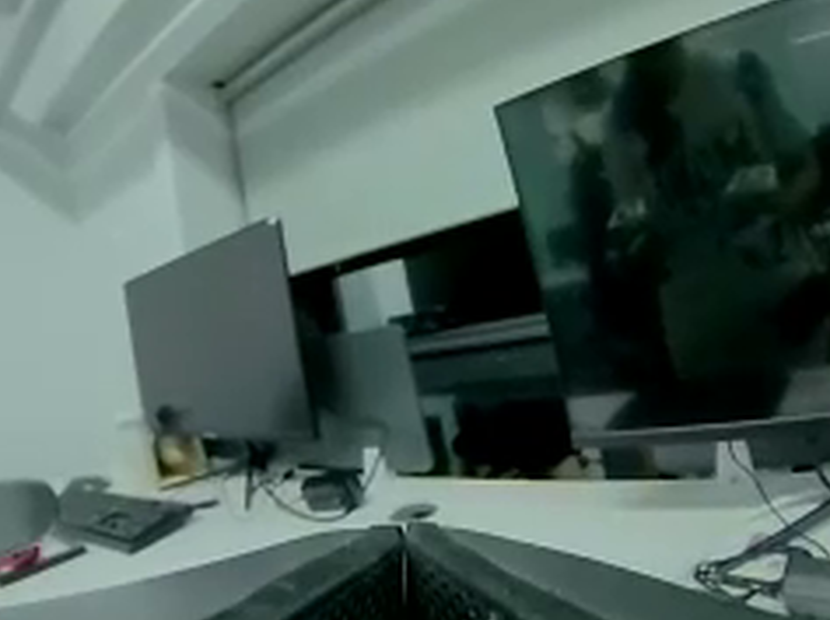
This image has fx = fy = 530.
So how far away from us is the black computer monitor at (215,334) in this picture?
92.0 cm
